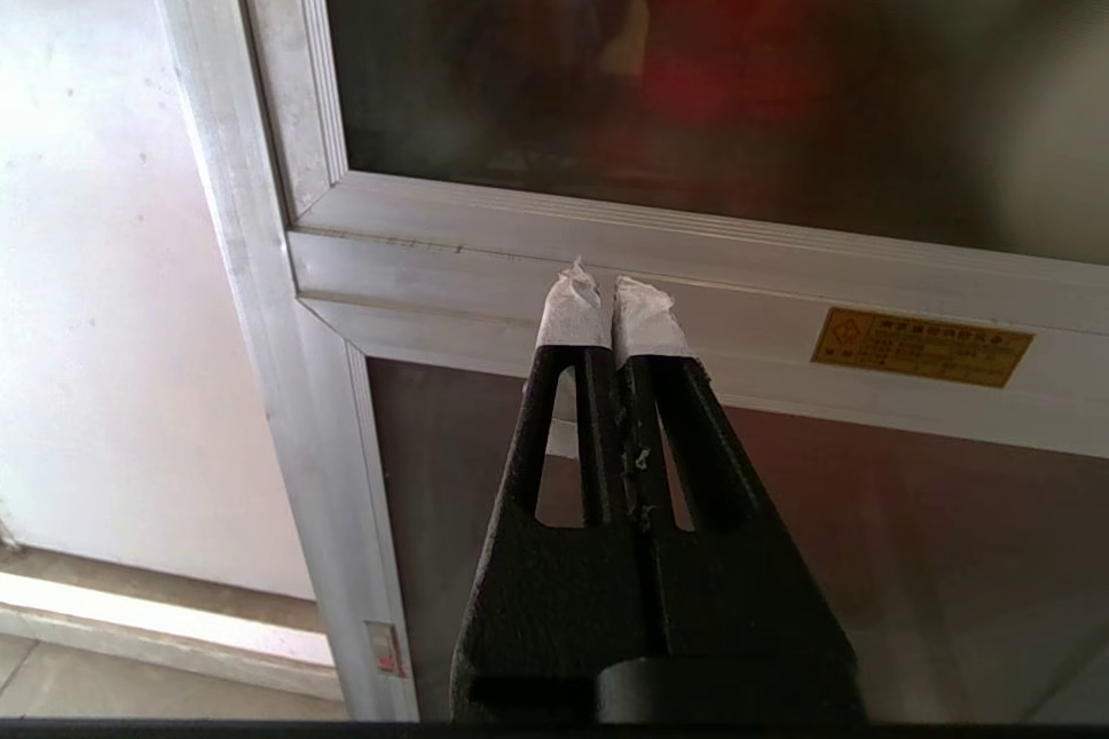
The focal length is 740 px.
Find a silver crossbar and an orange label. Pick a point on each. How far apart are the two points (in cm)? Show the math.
Silver crossbar: pixel (783, 282), depth ≈ 34.3 cm
Orange label: pixel (919, 346), depth ≈ 34.8 cm
Difference in the image plane ≈ 7.3 cm
Depth difference = 34.8 − 34.3 = 0.5 cm
Distance = √(difference in the image plane² + depth difference²) = √(7.3² + 0.5²) = 7.3 cm
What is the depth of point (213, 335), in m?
0.735
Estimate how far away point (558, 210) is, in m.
0.341
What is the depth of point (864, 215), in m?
0.325
